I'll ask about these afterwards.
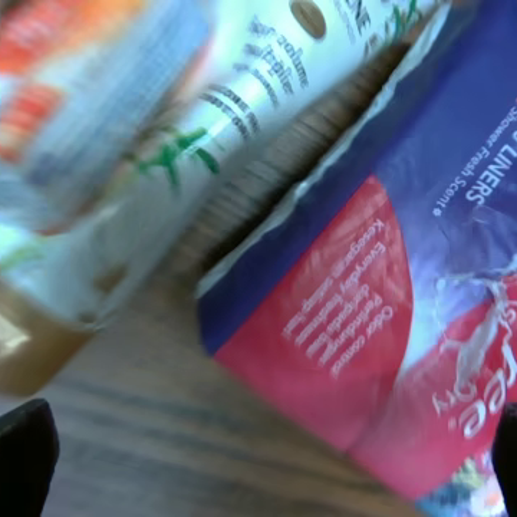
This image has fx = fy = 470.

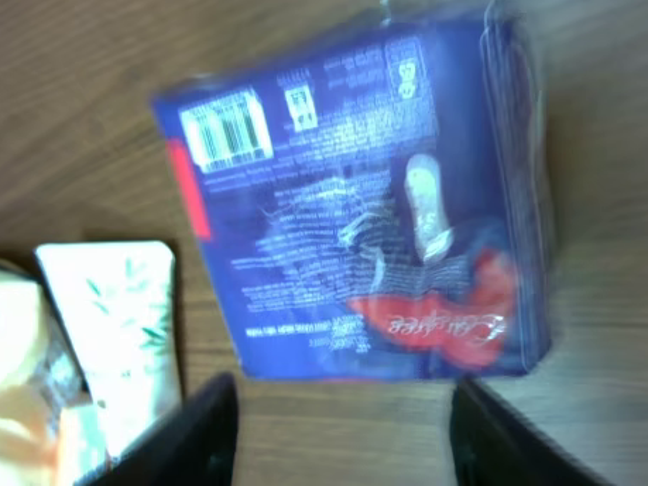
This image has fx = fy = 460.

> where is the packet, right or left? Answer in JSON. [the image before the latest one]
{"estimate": "right"}
